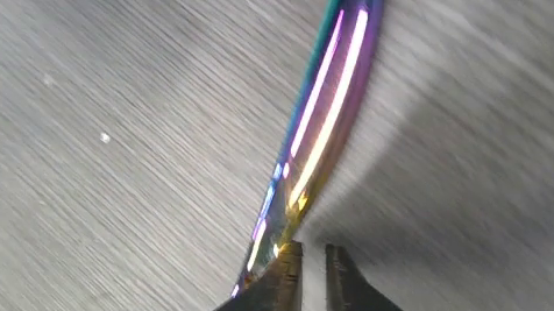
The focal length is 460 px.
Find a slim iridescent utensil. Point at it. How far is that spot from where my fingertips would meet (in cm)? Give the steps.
Where the fingertips would meet: pixel (312, 255), depth: about 14.9 cm
Slim iridescent utensil: pixel (335, 78), depth: about 12.9 cm
Forward = object depth - fingertip depth = 12.9 - 14.9 = -2.0 cm
Right of the fingertips: about 0.7 cm
Down from the fingertips: about -5.2 cm
Distance = sqrt(forward^2 + right^2 + down^2) = sqrt((-2.0)^2 + 0.7^2 + (-5.2)^2) = 5.6 cm
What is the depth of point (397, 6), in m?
0.120
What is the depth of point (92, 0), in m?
0.161
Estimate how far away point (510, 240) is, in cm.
12.7
